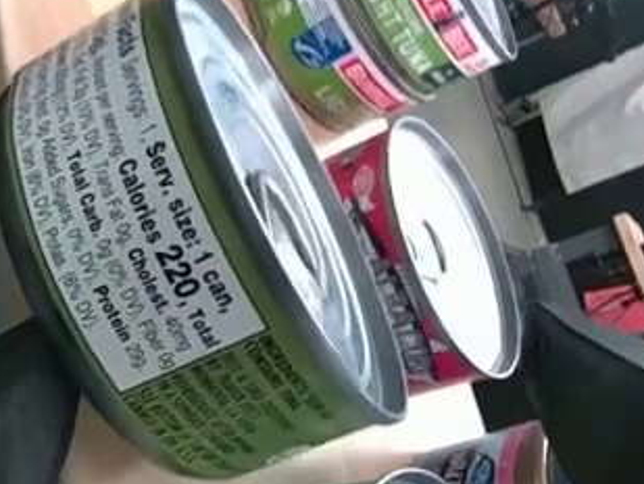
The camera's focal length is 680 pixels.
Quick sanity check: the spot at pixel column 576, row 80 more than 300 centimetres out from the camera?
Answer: Yes.
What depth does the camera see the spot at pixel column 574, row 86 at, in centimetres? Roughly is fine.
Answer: The depth is 486 centimetres.
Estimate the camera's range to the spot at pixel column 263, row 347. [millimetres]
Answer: Looks like 88 millimetres.
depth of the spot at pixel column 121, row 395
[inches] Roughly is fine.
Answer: About 4 inches.
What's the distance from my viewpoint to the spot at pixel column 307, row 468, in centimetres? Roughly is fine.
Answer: It's about 17 centimetres away.
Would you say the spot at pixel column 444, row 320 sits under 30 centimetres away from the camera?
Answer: Yes.
